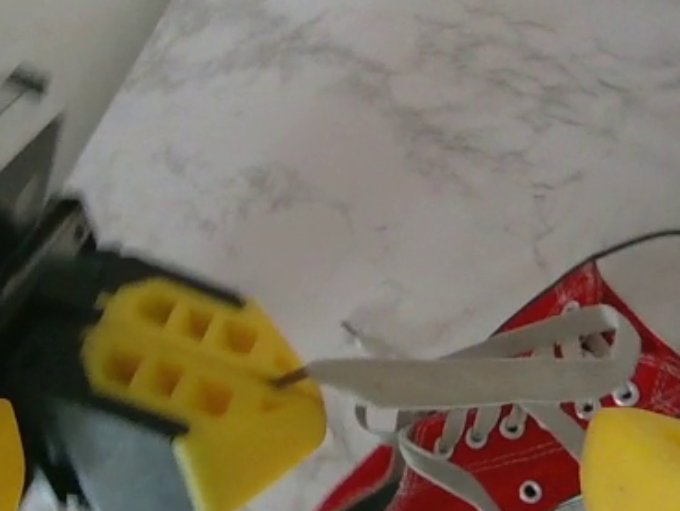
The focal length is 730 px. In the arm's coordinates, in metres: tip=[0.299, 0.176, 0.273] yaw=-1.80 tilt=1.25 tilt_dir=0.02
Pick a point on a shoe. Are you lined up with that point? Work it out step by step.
Shoe: pixel (664, 325)
Going straight down, the gripper lands: below the picture
Error right in the picture ≈ 0.020 m
Error up in the picture ≈ 0.107 m
Picture right, in the arm's axes = (cos(yaw), sin(yaw)) = (cos(-1.80), sin(-1.80)) = (-0.227, -0.974)
Picture up, in the arm's axes = (-sin(yaw), cos(yaw)) = (0.974, -0.227)
Move = error right · picture right + error up · picture up = 0.020 · (-0.227, -0.974) + 0.107 · (0.974, -0.227) = (0.100, -0.044) m
Goal = tip + move = (0.299, 0.176) + (0.100, -0.044) = (0.399, 0.132) m
Distance to move = √(0.100² + (-0.044)²) = 0.109 m
Lined up (within 0.02 m)? 0.109 ≥ 0.02, so no
